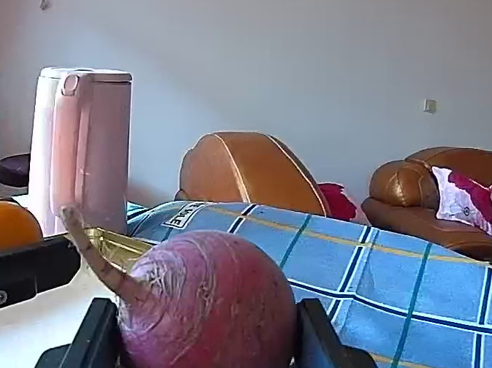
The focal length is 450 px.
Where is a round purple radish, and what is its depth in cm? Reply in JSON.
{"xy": [207, 308], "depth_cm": 9.5}
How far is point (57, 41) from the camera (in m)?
2.42
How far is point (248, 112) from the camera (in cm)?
262.6
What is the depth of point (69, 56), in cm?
245.1
